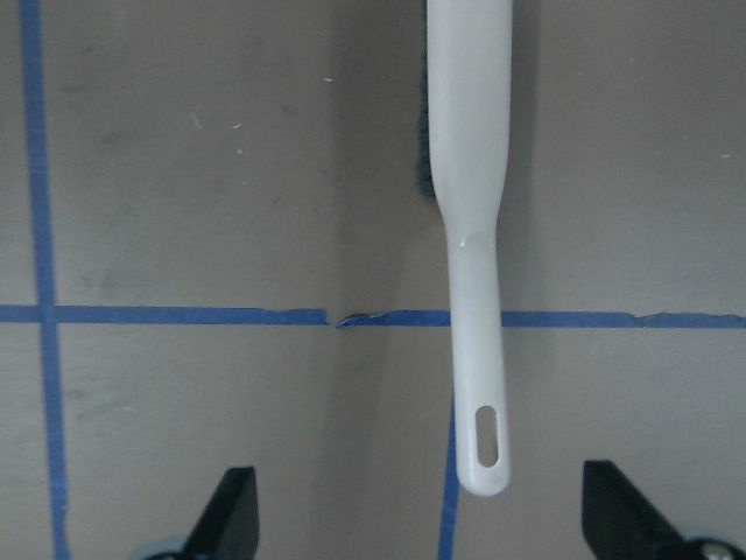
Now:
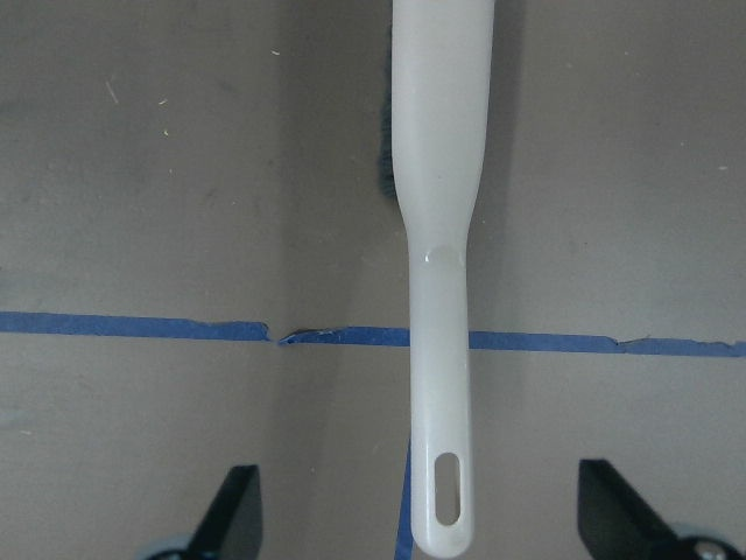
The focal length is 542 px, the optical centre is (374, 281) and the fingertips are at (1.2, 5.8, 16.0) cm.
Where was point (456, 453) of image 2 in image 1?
[493, 406]
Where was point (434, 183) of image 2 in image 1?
[467, 180]
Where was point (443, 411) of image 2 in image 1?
[481, 372]
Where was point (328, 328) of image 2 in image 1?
[378, 312]
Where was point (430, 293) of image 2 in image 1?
[467, 274]
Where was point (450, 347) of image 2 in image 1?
[486, 320]
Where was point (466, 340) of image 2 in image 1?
[499, 315]
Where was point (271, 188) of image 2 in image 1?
[326, 193]
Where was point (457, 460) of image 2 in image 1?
[494, 412]
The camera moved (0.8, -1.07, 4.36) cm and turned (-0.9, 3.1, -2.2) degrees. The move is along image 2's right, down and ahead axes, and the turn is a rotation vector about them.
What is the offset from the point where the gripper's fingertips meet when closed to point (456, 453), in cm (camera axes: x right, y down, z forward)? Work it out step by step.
In image 1: (493, 406)
Lens distortion: small
With the camera's turn undone = (493, 406) rotated by (0.9, -3.1, 2.2) degrees = (458, 400)
Shift in y = 400 - 453 = -53 px
Pixels from centre = 400 - 281 = 119 px
Depth = (focal length · move down - pixels from centre · move ahead) / shift = (542 · (-1.07) - 119 · 4.36) / (-53) = (-579.94 - 518.84) / (-53) = -1098.78 / (-53) = 20.7 cm
Right of the camera = (x - centre x) · depth / focal length = (456 - 374) · 20.7 / 542 = 3.1 cm
Down from the camera = (y - centre y) · depth / focal length = (453 - 281) · 20.7 / 542 = 6.6 cm
From the fingertips = (right, down, depth) - fingertips = (3.1, 6.6, 20.7) - (1.2, 5.8, 16.0) = (1.9, 0.8, 4.7) cm
If I closed now, would that point be between the fingertips? no
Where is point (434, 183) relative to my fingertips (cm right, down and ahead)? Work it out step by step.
In image 1: (467, 180)
Lens distortion: small
With the camera's turn undone = (467, 180) rotated by (0.9, -3.1, 2.2) degrees = (441, 175)
Shift in y = 175 - 183 = -8 px, too small to triangulate
Depth by eye ≈ 21.0 cm
Right of the camera = (x - centre x) · depth / focal length = (434 - 374) · 21.0 / 542 = 2.3 cm
Down from the camera = (y - centre y) · depth / focal length = (183 - 281) · 21.0 / 542 = -3.8 cm
From the fingertips = (right, down, depth) - fingertips = (2.3, -3.8, 21.0) - (1.2, 5.8, 16.0) = (1.1, -9.6, 5.0) cm
If I closed now, would that point be between the fingertips? no
